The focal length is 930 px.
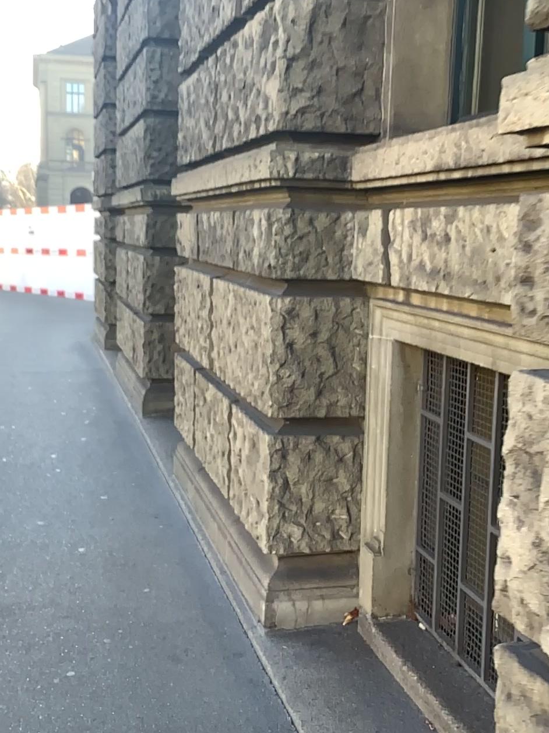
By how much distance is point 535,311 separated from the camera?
1.60m

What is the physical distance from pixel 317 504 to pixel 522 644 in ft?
5.93

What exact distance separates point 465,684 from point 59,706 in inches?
49.9

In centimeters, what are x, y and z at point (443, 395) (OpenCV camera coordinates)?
(56, 9, 310)

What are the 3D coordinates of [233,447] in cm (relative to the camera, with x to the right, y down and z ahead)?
(-17, 34, 391)

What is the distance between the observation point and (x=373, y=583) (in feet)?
11.1

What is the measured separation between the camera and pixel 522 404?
5.36ft

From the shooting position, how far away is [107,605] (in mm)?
3748

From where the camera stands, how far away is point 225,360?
406 centimetres

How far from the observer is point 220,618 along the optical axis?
3.64 m

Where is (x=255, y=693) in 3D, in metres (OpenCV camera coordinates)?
(-0.06, 1.05, 3.04)

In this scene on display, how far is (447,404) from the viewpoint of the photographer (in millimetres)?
3086

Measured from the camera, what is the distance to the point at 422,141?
2.64 meters

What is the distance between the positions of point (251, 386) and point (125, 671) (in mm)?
1170

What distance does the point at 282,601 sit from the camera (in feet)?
11.5
